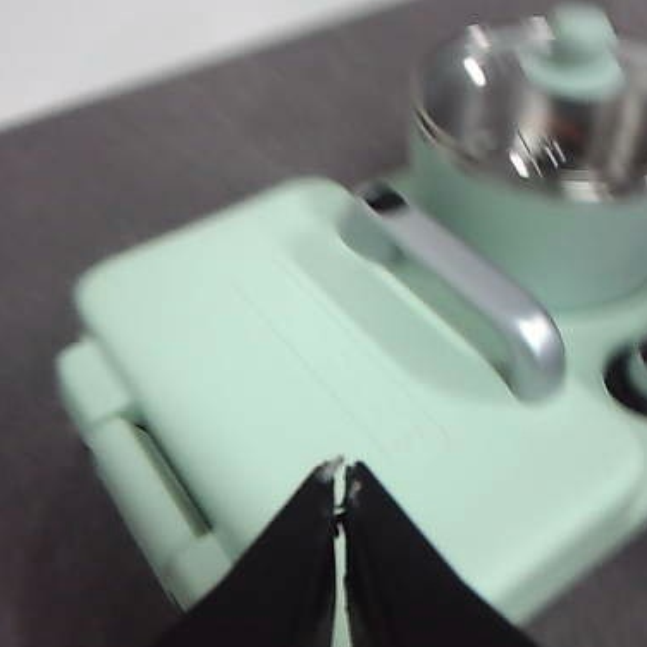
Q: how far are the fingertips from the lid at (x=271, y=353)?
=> 23.6 cm
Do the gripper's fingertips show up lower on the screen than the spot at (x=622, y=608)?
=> no
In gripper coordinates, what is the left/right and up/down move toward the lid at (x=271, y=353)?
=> left: 3.2 cm and down: 7.9 cm
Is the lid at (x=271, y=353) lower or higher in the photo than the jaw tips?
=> higher
